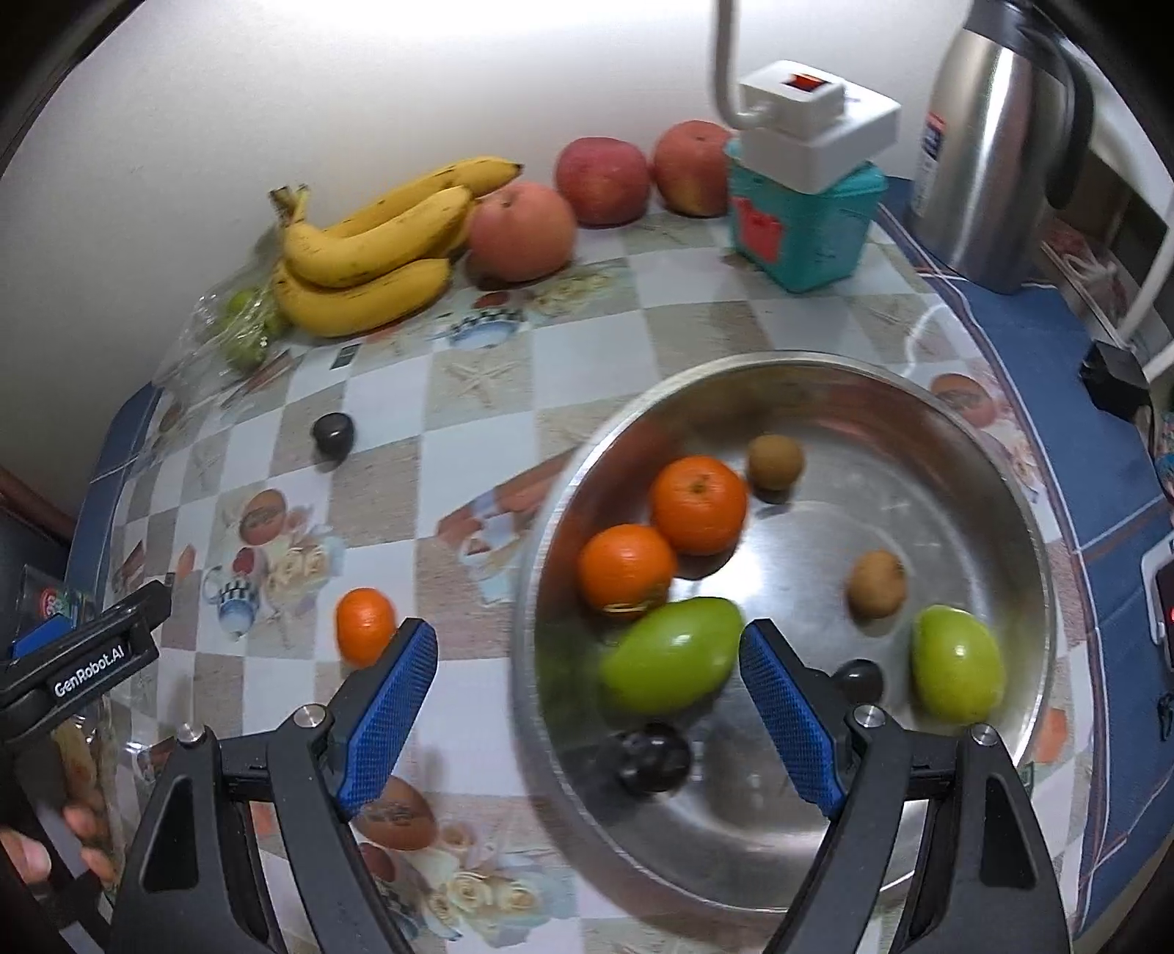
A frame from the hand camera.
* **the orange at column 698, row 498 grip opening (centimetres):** 3.8
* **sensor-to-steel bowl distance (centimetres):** 17.9
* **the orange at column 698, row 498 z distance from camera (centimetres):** 16.4
